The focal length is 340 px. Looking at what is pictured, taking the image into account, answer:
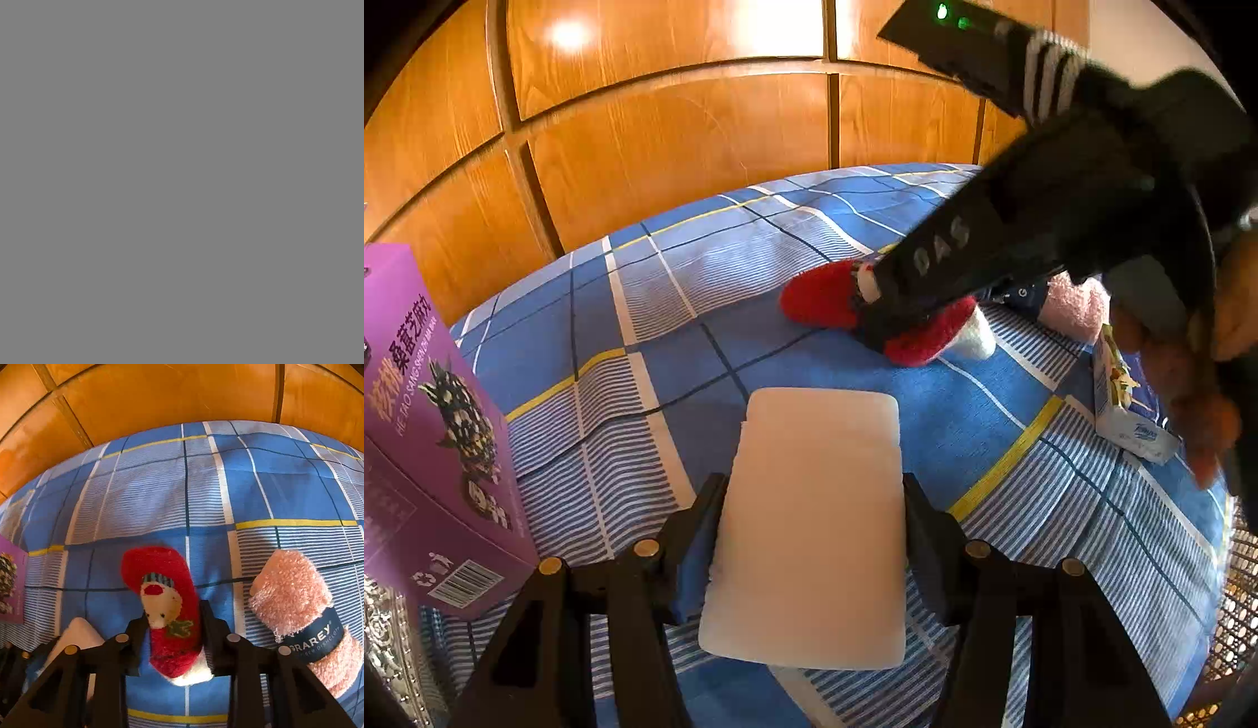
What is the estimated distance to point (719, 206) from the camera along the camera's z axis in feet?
0.991

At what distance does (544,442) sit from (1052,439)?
9.53 inches

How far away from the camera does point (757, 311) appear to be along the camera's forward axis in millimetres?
189

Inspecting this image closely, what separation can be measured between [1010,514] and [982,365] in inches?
3.16

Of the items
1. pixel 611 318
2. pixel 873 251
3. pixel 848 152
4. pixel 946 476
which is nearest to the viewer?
pixel 946 476

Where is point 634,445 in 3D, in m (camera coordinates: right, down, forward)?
(-0.074, 0.024, 0.133)

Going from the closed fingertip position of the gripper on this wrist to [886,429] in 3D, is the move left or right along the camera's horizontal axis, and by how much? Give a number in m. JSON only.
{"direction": "right", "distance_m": 0.027}

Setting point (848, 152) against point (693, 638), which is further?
point (848, 152)

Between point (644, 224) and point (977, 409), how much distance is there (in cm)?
33.5

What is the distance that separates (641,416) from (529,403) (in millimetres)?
81

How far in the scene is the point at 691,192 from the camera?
34.3cm

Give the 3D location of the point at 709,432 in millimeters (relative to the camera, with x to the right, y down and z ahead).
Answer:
(-42, 17, 139)

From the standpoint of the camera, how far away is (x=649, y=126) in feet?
0.848

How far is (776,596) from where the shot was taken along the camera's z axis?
0.083m

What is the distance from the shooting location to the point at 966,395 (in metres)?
0.148

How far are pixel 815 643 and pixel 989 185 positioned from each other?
117 millimetres

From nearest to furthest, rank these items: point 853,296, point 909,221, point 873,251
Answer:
1. point 853,296
2. point 873,251
3. point 909,221

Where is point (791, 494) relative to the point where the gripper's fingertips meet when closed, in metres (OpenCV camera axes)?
(-0.005, -0.003, -0.027)

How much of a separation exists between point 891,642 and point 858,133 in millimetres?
551

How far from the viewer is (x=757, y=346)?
17.1 cm

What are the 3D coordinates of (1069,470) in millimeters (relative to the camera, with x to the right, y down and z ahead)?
(114, 35, 117)

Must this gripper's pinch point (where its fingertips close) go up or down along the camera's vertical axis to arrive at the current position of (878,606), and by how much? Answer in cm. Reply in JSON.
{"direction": "down", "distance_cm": 2.4}

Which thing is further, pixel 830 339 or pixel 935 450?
pixel 830 339

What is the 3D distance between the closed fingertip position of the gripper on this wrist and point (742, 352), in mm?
73

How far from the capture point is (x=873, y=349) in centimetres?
16.4

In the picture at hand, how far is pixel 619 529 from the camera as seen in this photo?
4.26 inches
